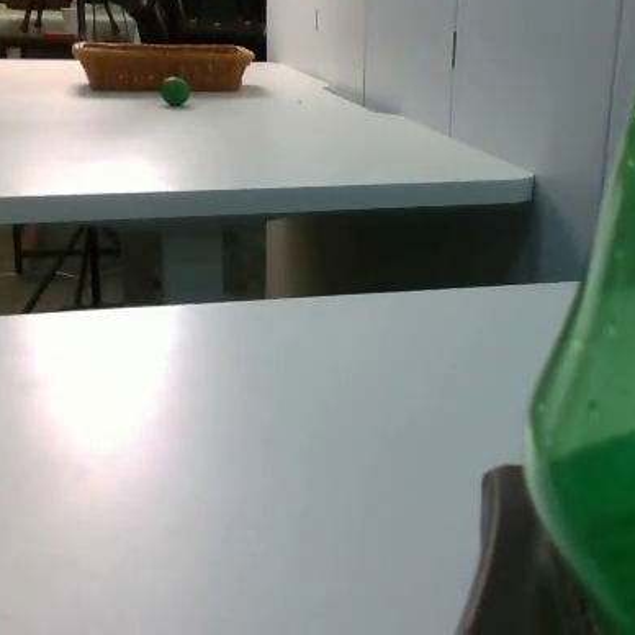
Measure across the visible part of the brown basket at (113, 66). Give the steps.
Physical span ≈ 26.8 cm
Edge pixels: (82, 67), (247, 67)
Span in pixels = 247 - 82 = 165 px
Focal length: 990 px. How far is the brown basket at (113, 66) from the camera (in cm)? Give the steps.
Depth = focal length × physical span / span in pixels = 990 × 26.8 / 165 = 160.8 cm
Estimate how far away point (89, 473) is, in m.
0.415
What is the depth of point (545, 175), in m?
0.989
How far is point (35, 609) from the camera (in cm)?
32.8
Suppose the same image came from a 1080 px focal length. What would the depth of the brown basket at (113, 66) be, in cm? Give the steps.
Depth = focal length × physical span / span in pixels = 1080 × 26.8 / 165 = 175.4 cm
